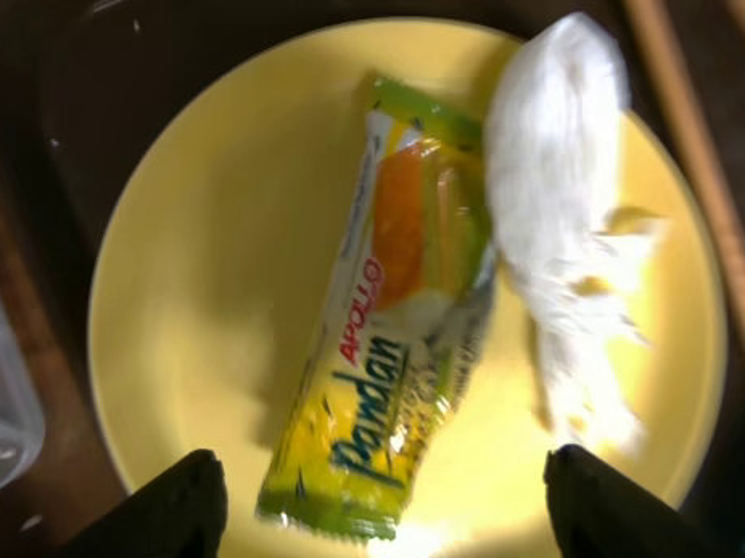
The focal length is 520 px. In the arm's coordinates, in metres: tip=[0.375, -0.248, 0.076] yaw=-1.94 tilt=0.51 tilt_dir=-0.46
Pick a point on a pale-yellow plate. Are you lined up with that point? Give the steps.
Pale-yellow plate: pixel (232, 214)
Spot straight below the gripper: (367, 419)
Offset right in the picture ≈ -0.042 m
Offset up in the picture ≈ 0.060 m
Picture right, in the arm's axes = (cos(yaw), sin(yaw)) = (cos(-1.94), sin(-1.94)) = (-0.361, -0.933)
Picture up, in the arm's axes = (-sin(yaw), cos(yaw)) = (0.933, -0.361)
Move = offset right × picture right + offset up × picture up = -0.042 × (-0.361, -0.933) + 0.060 × (0.933, -0.361) = (0.071, 0.018) m
New position = tip + move = (0.375, -0.248) + (0.071, 0.018) = (0.446, -0.230) m
Distance to move = √(0.071² + 0.018²) = 0.073 m
Lined up (within 0.02 m)? 0.073 ≥ 0.02, so no
